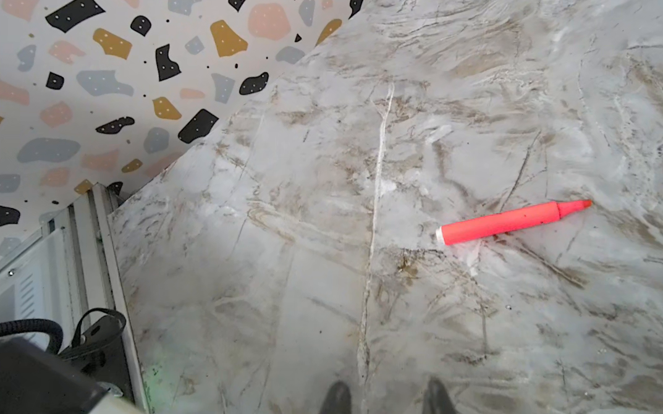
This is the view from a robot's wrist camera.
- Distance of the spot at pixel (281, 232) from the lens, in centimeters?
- around 43.4 cm
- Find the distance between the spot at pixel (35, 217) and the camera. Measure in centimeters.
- around 61.0 cm
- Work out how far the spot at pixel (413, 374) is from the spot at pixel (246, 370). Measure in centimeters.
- around 14.6 cm
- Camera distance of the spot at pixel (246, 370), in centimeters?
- around 37.9 cm
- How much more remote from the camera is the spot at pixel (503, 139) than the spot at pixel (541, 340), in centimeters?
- around 8.6 cm
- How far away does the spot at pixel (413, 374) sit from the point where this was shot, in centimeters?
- around 31.4 cm
